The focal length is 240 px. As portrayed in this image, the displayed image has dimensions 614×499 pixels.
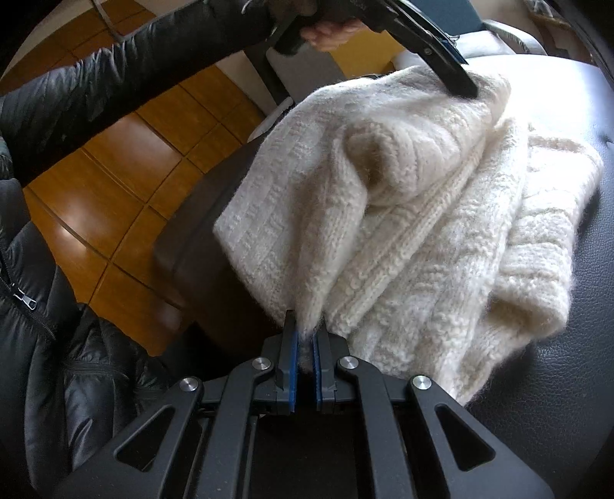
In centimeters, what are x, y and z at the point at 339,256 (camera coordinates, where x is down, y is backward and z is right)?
(-0.1, -11.5, 1.8)

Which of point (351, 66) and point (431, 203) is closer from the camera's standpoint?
point (431, 203)

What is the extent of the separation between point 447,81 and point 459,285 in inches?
4.94

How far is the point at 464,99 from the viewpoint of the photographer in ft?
0.31

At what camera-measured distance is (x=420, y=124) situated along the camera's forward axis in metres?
0.11

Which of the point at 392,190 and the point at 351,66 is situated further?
the point at 351,66

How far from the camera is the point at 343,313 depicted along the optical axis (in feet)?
0.38

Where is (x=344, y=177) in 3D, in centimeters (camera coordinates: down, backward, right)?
(-4.0, -11.2, 2.1)

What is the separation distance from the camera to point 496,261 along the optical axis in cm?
8.9

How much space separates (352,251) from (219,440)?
10.4 centimetres

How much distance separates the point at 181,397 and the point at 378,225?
4.67 inches

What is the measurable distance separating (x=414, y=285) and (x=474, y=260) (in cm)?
3.6

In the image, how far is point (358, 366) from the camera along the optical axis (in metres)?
0.08

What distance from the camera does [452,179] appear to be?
4.34 inches

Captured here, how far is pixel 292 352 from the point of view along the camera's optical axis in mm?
95

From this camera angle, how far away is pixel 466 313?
0.09 m

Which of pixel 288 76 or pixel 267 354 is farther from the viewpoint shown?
pixel 288 76

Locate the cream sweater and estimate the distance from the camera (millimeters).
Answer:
(403, 200), 113 millimeters
